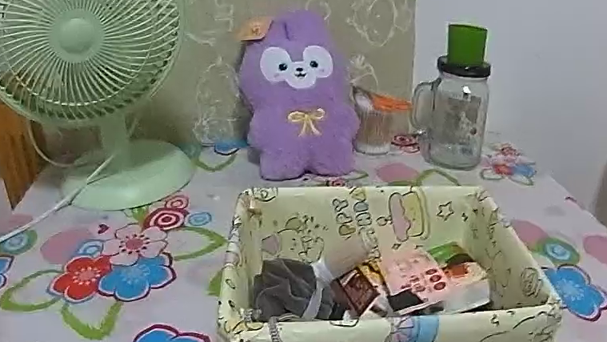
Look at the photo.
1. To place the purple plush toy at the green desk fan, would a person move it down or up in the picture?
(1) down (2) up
(2)
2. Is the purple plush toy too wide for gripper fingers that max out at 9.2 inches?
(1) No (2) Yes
(1)
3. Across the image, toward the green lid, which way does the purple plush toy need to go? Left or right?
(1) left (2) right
(2)
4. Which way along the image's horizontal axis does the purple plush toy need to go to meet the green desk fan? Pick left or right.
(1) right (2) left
(2)
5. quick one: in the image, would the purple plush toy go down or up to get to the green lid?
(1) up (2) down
(1)
